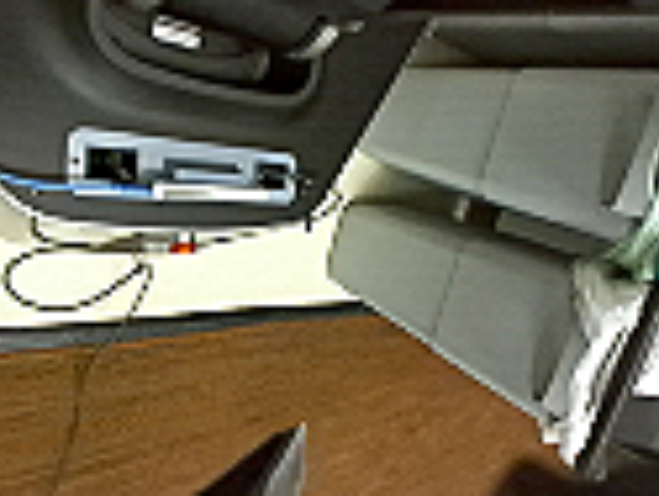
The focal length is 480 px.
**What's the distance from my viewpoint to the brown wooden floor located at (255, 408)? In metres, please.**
about 1.121 metres

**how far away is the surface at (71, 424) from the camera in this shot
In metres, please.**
about 0.867 metres

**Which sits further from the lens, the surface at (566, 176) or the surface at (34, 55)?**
the surface at (566, 176)

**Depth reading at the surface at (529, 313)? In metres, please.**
about 0.742 metres

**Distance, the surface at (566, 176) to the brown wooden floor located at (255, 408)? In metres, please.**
about 0.830 metres

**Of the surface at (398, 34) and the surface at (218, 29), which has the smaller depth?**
the surface at (218, 29)

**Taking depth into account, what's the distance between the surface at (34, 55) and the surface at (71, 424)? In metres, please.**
about 0.707 metres

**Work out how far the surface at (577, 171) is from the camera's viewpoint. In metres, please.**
about 0.679 metres

